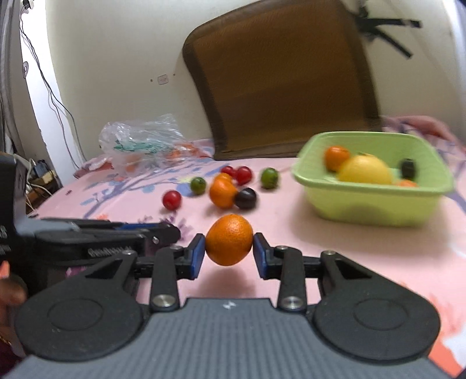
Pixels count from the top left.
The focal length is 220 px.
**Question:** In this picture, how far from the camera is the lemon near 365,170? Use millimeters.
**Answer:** I'd estimate 175 mm.

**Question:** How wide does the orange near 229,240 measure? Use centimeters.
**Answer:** Somewhere near 3.6 cm.

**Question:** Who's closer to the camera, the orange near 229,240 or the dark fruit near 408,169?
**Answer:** The orange is closer.

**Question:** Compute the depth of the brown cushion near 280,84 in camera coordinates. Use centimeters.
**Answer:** I'd estimate 40.5 cm.

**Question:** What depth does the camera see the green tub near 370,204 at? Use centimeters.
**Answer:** Looks like 16.5 cm.

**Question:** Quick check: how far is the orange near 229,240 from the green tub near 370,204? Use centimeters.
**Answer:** That's roughly 13.1 cm.

